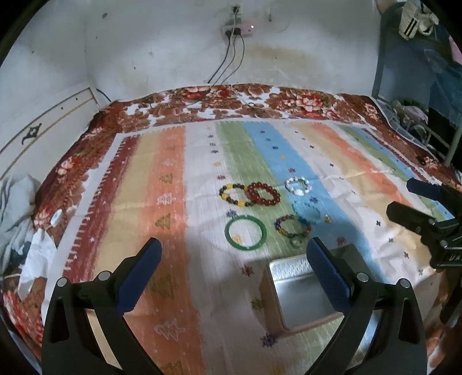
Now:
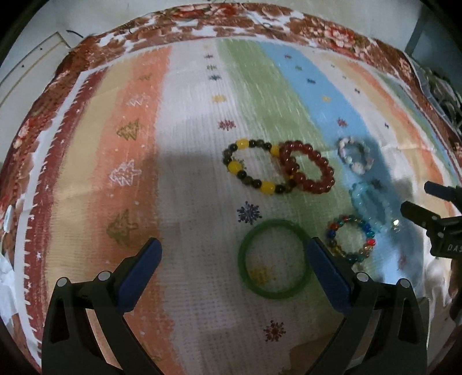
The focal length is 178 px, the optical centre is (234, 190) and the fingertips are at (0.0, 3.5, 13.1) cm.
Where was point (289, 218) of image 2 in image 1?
[252, 215]
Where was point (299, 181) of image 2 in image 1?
[258, 200]
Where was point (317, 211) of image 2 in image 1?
[268, 213]
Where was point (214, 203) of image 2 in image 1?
[214, 210]
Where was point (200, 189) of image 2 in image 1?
[207, 205]
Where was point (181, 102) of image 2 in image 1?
[196, 165]
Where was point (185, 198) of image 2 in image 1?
[200, 209]
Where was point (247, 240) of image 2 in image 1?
[229, 224]
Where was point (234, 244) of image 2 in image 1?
[223, 226]
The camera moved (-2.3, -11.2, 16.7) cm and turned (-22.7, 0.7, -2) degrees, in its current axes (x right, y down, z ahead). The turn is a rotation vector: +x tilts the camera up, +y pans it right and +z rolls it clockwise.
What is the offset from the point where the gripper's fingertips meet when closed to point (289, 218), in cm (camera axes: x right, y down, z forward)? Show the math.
Match in image 1: (252, 215)
Lens distortion: small
Corrected for the turn = (252, 215) rotated by (22.7, -0.7, 2) degrees = (251, 144)
Parallax in y = 144 − 218 = -74 px
Pixels from centre = 144 − 190 = -46 px
Depth = (focal length × move down − pixels from centre × move ahead) / parallax = (178 × (-11.2) − (-46) × 16.7) / (-74) = (-1993.6 − (-768.2)) / (-74) = -1225.4 / (-74) = 16.6 cm
Right of the camera ≈ 5.4 cm
Down from the camera ≈ 2.7 cm
From the fingertips = (right, down, depth) − fingertips = (5.4, 2.7, 16.6) − (0.0, 3.5, 13.1) = (5.4, -0.8, 3.5) cm
Between the fingers? no
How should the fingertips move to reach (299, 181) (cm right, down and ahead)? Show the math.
Match in image 1: (258, 200)
Lens distortion: small
Corrected for the turn = (258, 200) rotated by (22.7, -0.7, 2) degrees = (258, 128)
Parallax in y = 128 − 181 = -53 px
Pixels from centre = 128 − 190 = -62 px
Depth = (focal length × move down − pixels from centre × move ahead) / parallax = (178 × (-11.2) − (-62) × 16.7) / (-53) = (-1993.6 − (-1035.4)) / (-53) = -958.2 / (-53) = 18.1 cm
Right of the camera ≈ 7.0 cm
Down from the camera ≈ -1.0 cm
From the fingertips = (right, down, depth) − fingertips = (7.0, -1.0, 18.1) − (0.0, 3.5, 13.1) = (7.0, -4.5, 5.0) cm
Between the fingers? no
